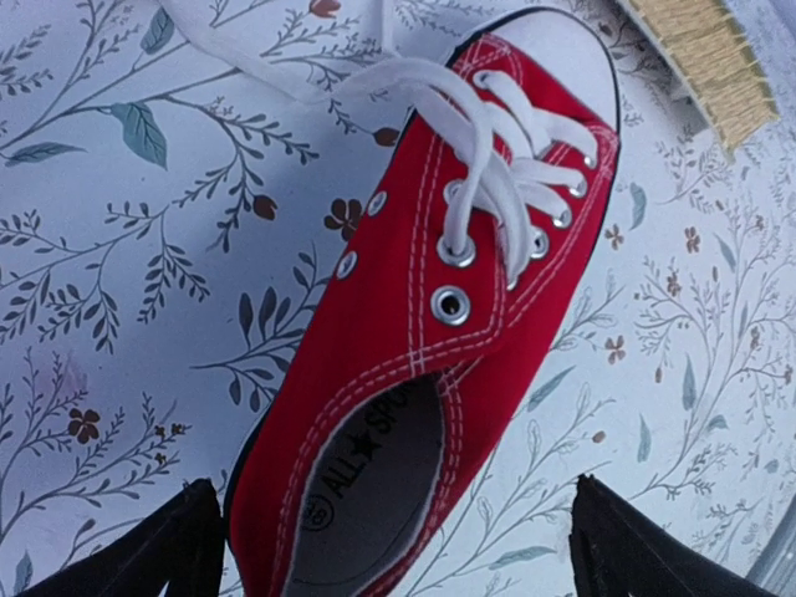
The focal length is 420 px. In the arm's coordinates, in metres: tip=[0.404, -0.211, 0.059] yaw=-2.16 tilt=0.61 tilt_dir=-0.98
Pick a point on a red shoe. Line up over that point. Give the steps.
Red shoe: at (449, 295)
Spot straight below the gripper: (395, 506)
Offset right in the image ≈ 0.014 m
Offset up in the image ≈ 0.051 m
Image right, in the arm's axes = (cos(yaw), sin(yaw)) = (cos(-2.16), sin(-2.16)) = (-0.556, -0.831)
Image up, in the arm's axes = (-sin(yaw), cos(yaw)) = (0.831, -0.556)
Move = offset right × image right + offset up × image up = 0.014 × (-0.556, -0.831) + 0.051 × (0.831, -0.556) = (0.035, -0.040) m
New position = tip + move = (0.404, -0.211) + (0.035, -0.040) = (0.439, -0.251) m
Distance to move = √(0.035² + (-0.040)²) = 0.053 m
Lined up already (within 0.02 m)? 0.053 ≥ 0.02, so no
